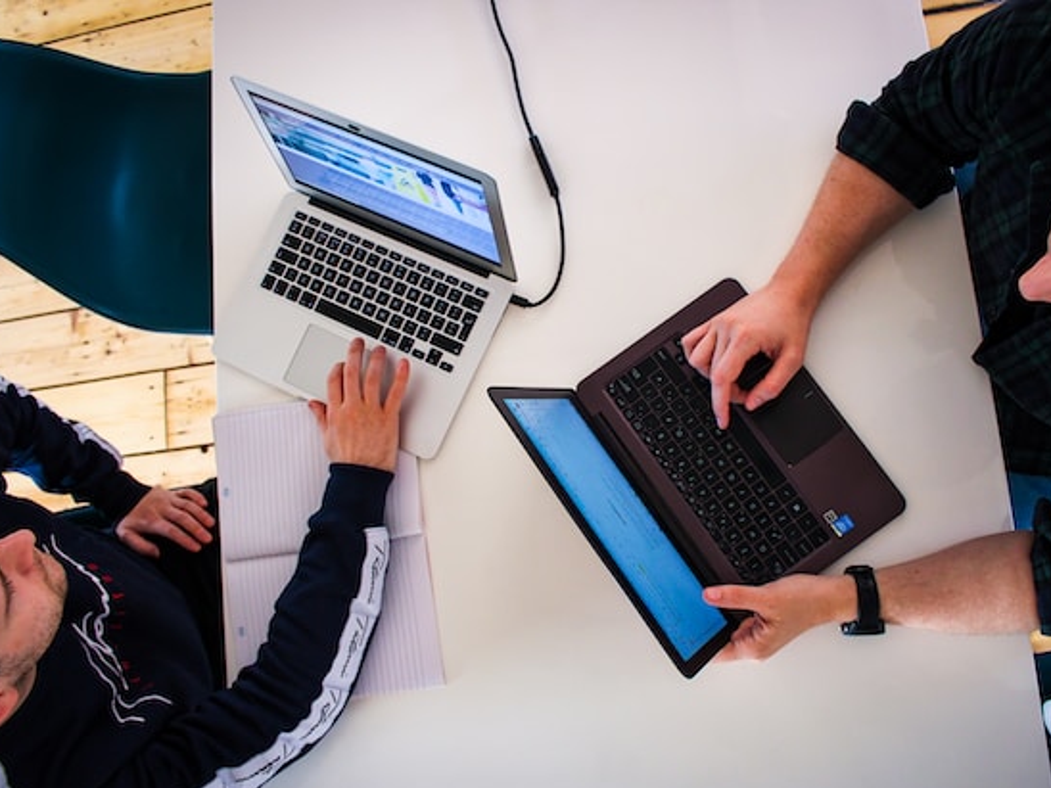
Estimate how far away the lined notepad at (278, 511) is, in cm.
100.4
